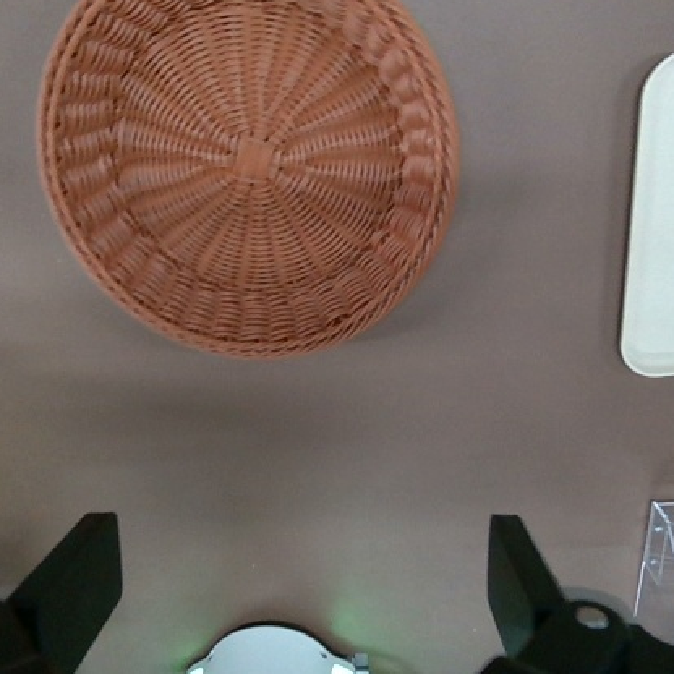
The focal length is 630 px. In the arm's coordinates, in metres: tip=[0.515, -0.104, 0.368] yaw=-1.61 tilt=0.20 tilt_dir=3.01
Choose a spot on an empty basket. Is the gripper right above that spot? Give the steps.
Empty basket: pixel (253, 162)
Spot straight below the gripper: (345, 229)
Error right in the image ~ -0.069 m
Error up in the image ~ 0.051 m
Image right, in the arm's axes = (cos(yaw), sin(yaw)) = (cos(-1.61), sin(-1.61)) = (-0.039, -0.999)
Image up, in the arm's axes = (-sin(yaw), cos(yaw)) = (0.999, -0.039)
Move = error right * image right + error up * image up = -0.069 * (-0.039, -0.999) + 0.051 * (0.999, -0.039) = (0.054, 0.067) m
New position = tip + move = (0.515, -0.104) + (0.054, 0.067) = (0.569, -0.037) m
Length of the move = sqrt(0.054**2 + 0.067**2) = 0.086 m
Lined up (within 0.02 m)? 0.086 >= 0.02, so no
